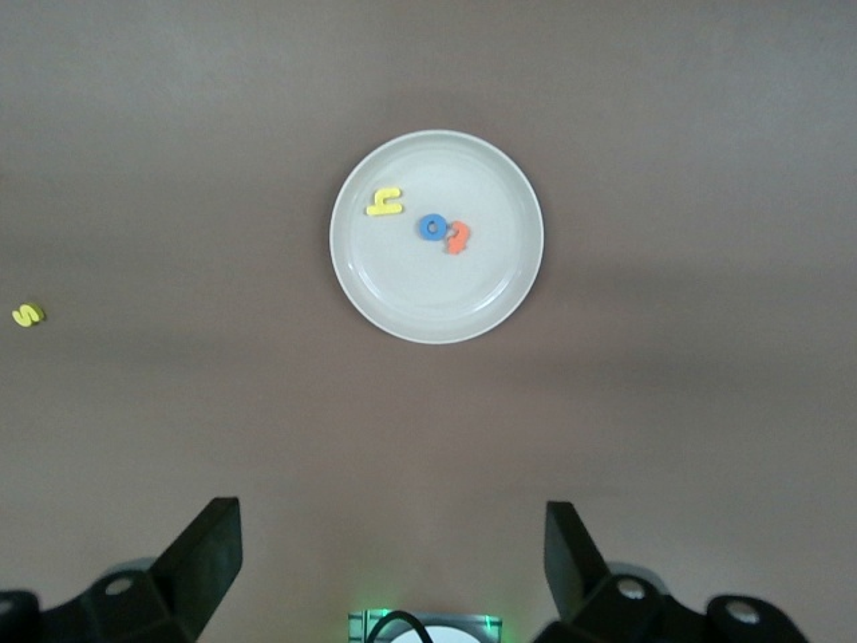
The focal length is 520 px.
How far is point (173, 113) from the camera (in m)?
0.468
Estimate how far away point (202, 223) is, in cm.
50.0
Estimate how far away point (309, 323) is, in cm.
53.3
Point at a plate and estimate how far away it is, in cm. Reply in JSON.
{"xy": [426, 294], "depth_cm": 51.5}
